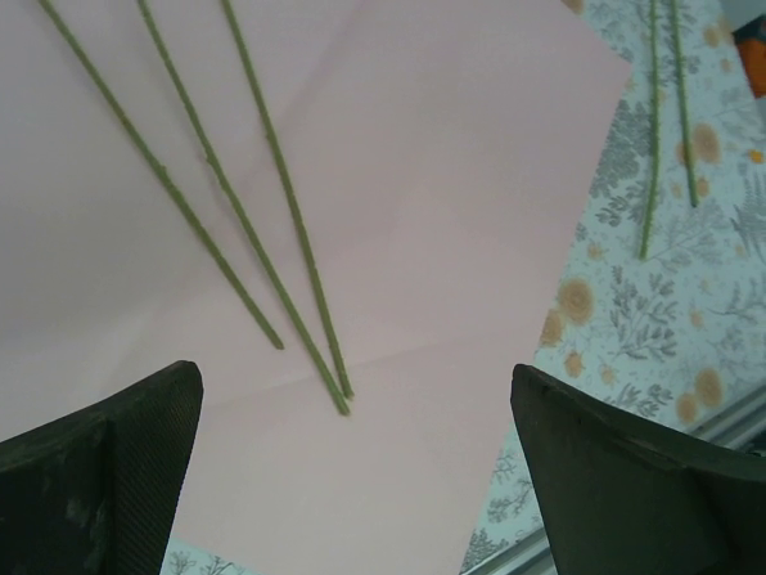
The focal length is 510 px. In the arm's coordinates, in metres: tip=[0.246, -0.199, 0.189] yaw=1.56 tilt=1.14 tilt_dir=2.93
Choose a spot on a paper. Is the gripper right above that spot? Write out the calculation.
Paper: at (445, 125)
Spot straight below the gripper: (242, 399)
Gap right in the image: about 0.148 m
Gap up in the image: about 0.220 m
Image right, in the arm's axes = (cos(yaw), sin(yaw)) = (cos(1.56), sin(1.56)) = (0.011, 1.000)
Image up, in the arm's axes = (-sin(yaw), cos(yaw)) = (-1.000, 0.011)
Move = gap right * image right + gap up * image up = 0.148 * (0.011, 1.000) + 0.220 * (-1.000, 0.011) = (-0.218, 0.150) m
New position = tip + move = (0.246, -0.199) + (-0.218, 0.150) = (0.028, -0.049) m
Length of the move = sqrt((-0.218)^2 + 0.150^2) = 0.265 m
Lined up (within 0.02 m)? 0.265 >= 0.02, so no
